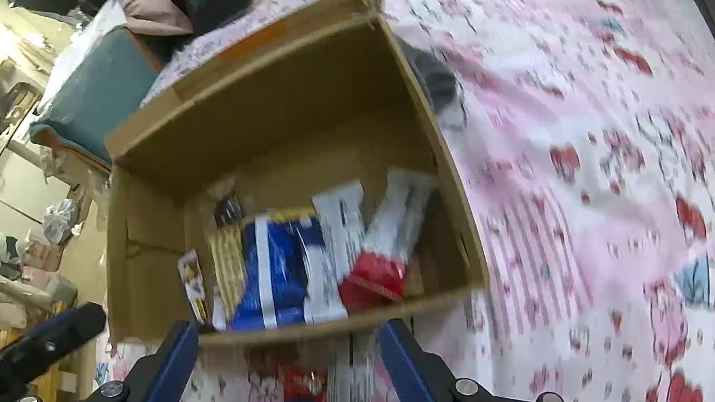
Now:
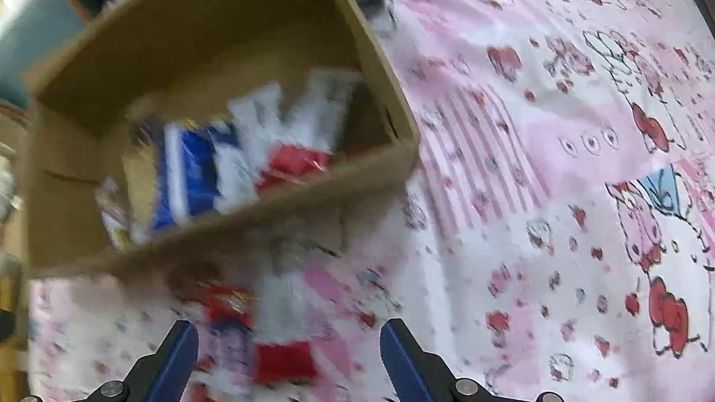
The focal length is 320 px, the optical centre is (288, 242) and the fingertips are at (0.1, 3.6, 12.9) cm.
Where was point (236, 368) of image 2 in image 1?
out of view
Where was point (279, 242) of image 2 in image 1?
[355, 336]
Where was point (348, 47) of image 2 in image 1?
[424, 148]
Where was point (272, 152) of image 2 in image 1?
[354, 257]
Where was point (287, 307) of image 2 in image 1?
[357, 393]
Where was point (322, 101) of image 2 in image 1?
[400, 207]
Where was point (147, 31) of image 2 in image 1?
[232, 116]
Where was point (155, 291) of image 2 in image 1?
[234, 363]
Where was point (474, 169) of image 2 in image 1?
[529, 277]
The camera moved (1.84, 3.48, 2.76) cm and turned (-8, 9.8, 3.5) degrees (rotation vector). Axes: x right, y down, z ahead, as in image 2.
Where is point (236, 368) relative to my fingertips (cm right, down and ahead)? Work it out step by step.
Same point in image 1: out of view, so can't triangulate
Estimated depth ≈ 20.0 cm
Right of the camera ≈ -3.5 cm
Down from the camera ≈ 8.4 cm
From the fingertips = (right, down, depth) − fingertips = (-3.5, 8.4, 20.0) − (0.1, 3.6, 12.9) = (-3.6, 4.8, 7.1) cm
Would the fingertips close on that exact spot? no
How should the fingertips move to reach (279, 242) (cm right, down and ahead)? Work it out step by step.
Same point in image 1: (355, 336)
Lens distortion: too large to triangulate
Estimated depth ≈ 21.7 cm
Right of the camera = (x − centre x) × depth ÷ focal length = (279 − 288) × 21.7 ÷ 320 = -0.6 cm
Down from the camera = (y − centre y) × depth ÷ focal length = (242 − 242) × 21.7 ÷ 320 = 0.0 cm
From the fingertips = (right, down, depth) − fingertips = (-0.6, 0.0, 21.7) − (0.1, 3.6, 12.9) = (-0.7, -3.6, 8.8) cm
Would the fingertips close on that exact spot? no
